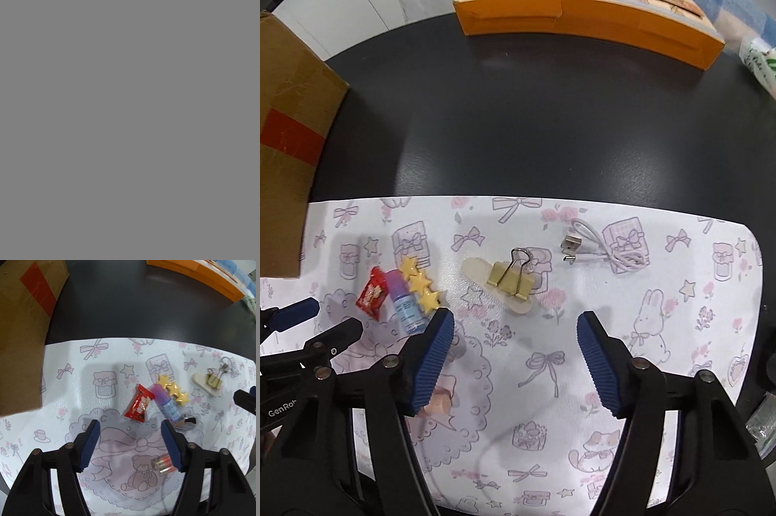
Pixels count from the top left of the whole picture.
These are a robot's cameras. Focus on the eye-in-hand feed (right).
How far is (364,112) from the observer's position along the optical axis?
8.97 inches

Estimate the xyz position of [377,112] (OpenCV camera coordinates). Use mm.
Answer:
(-173, -179, 225)

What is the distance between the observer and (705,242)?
0.182 m

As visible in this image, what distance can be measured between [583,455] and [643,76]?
1.366 ft

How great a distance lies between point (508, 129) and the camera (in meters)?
0.206

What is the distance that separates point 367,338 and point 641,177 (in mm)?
309

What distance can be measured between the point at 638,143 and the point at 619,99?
0.056m

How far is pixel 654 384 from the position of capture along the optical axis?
0.213ft

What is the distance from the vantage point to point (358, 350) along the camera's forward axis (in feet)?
0.687

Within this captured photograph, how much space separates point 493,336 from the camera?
0.197 m

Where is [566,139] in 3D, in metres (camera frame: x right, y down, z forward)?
(0.044, -0.107, 0.201)

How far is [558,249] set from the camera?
19.6cm

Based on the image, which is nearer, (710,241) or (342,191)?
(710,241)

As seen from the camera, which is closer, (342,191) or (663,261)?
(663,261)

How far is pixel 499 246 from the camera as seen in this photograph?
20.0cm

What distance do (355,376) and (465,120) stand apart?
229 mm

